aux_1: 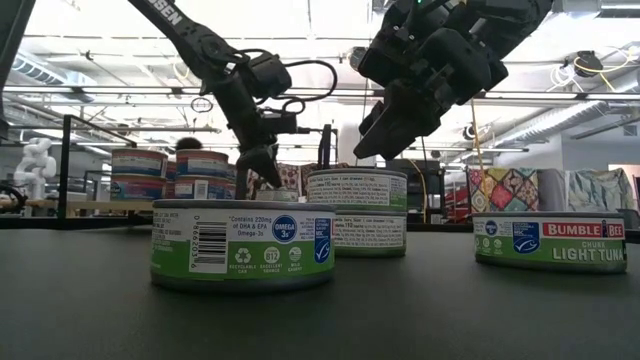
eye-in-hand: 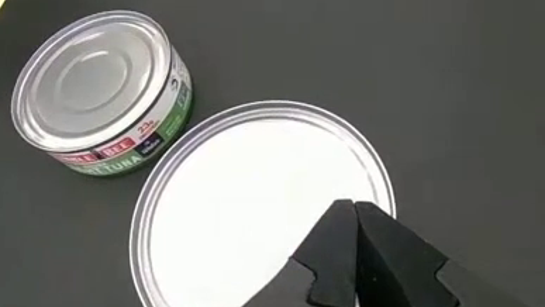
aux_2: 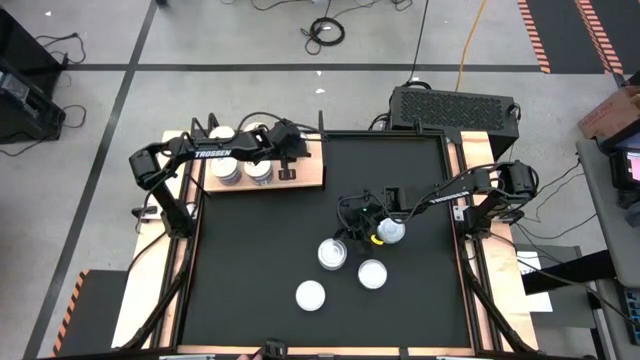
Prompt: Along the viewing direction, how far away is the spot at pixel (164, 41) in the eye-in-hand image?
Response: ~235 millimeters

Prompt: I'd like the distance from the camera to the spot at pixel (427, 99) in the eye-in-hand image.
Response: ~220 millimeters

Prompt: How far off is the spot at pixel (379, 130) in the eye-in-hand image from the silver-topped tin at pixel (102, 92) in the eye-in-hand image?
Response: ~138 millimeters

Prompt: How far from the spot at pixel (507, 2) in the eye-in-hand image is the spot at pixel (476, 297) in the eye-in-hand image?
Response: ~223 millimeters

